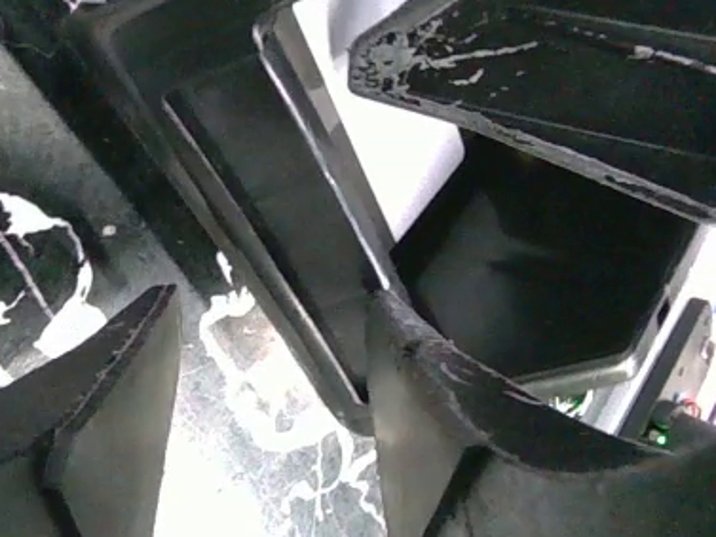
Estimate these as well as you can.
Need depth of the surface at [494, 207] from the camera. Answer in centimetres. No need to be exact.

From the viewpoint of this photo, the surface at [494, 207] is 20 centimetres away.

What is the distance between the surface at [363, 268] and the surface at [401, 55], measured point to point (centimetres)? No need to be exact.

A string stretched from the surface at [363, 268] to the surface at [401, 55] would measure 4 centimetres.

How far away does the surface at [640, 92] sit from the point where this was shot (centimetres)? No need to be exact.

The surface at [640, 92] lies at roughly 13 centimetres from the camera.

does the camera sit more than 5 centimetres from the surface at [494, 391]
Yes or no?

yes

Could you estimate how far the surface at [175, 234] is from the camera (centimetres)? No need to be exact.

Looking through the camera, the surface at [175, 234] is about 16 centimetres away.

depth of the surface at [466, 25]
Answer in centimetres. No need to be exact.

The surface at [466, 25] has a depth from the camera of 14 centimetres.

